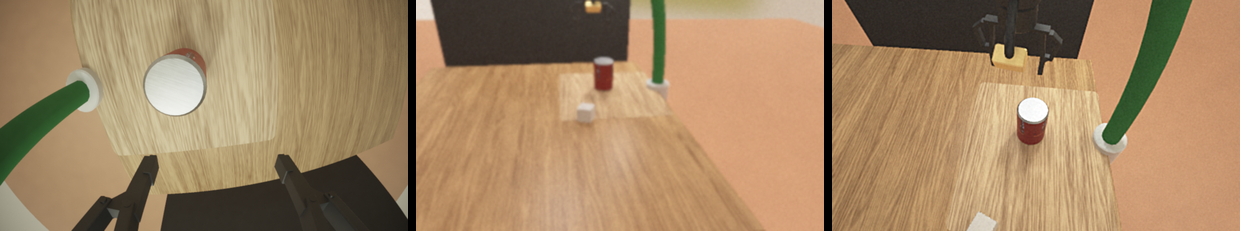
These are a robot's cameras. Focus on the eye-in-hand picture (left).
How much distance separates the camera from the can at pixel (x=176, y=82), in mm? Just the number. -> 186
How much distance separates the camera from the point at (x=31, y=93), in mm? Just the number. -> 940
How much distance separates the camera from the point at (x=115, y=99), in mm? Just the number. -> 310
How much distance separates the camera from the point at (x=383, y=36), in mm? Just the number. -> 230
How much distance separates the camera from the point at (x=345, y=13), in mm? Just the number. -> 225
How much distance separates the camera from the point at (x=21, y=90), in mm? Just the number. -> 923
